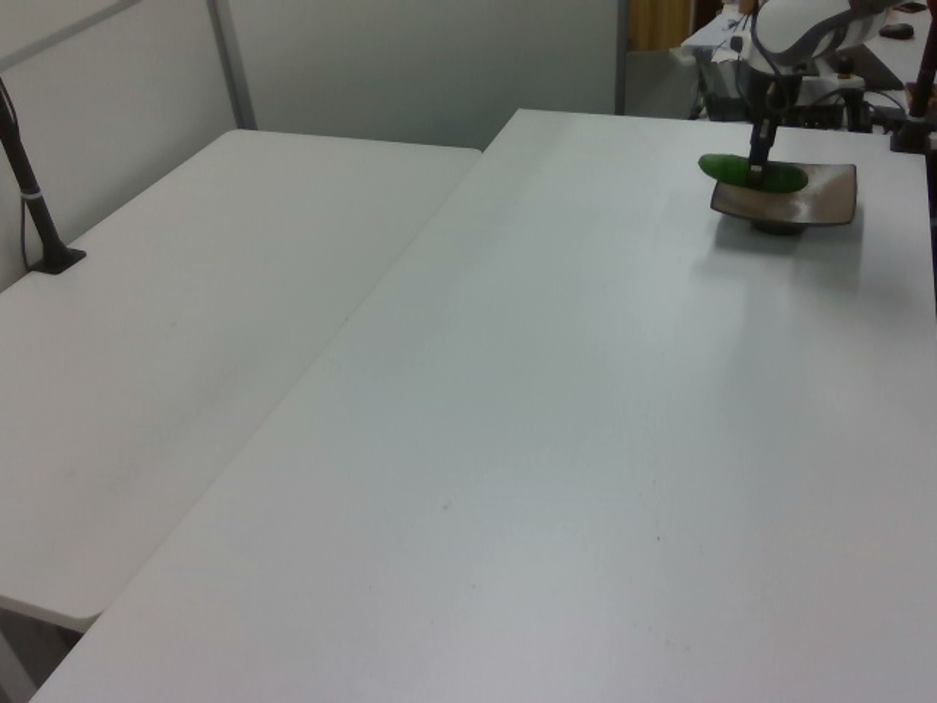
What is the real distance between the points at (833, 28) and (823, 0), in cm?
3.5
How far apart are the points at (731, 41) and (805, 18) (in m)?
0.25
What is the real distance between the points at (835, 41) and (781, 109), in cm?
17.6
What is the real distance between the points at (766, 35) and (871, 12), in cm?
13.7
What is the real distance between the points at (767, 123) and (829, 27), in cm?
24.9
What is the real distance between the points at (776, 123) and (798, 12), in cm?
25.7
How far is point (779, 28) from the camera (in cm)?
111.9
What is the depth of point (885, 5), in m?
1.02
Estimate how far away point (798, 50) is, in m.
1.12
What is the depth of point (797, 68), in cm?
126.4
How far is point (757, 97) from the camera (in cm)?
130.9
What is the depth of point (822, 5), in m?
1.07
